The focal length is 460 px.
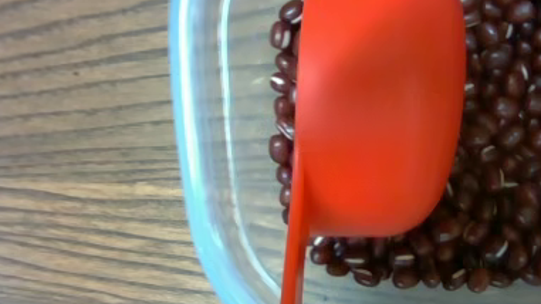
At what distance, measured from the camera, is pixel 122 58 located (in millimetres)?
186

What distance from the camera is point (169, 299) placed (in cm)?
19.6

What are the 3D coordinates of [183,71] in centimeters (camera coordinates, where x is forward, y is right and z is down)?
(9.7, -1.8, -1.6)

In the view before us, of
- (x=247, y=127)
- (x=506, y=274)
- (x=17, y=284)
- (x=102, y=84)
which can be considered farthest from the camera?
(x=17, y=284)

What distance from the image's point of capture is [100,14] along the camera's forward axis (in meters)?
0.19

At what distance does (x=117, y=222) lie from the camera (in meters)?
0.20

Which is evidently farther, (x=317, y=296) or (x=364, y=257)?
(x=317, y=296)

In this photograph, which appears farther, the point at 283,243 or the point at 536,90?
the point at 283,243

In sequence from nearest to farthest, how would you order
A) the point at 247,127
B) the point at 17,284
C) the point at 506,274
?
the point at 506,274 → the point at 247,127 → the point at 17,284

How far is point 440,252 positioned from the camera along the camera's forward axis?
11.8cm

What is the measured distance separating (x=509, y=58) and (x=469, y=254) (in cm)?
5.3

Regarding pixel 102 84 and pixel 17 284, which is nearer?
pixel 102 84

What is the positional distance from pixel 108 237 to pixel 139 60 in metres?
0.08

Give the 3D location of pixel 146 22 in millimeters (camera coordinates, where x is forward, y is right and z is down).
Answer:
(181, -46, -49)

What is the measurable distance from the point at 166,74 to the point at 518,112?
0.12m

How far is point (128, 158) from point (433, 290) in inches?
5.12

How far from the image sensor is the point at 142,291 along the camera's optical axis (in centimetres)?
20.0

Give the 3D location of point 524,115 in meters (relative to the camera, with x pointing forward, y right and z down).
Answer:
(0.120, 0.068, -0.010)

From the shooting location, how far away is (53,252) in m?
0.21

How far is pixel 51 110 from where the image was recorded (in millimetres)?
200

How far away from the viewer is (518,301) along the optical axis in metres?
0.15

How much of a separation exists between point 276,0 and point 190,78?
2.98 inches
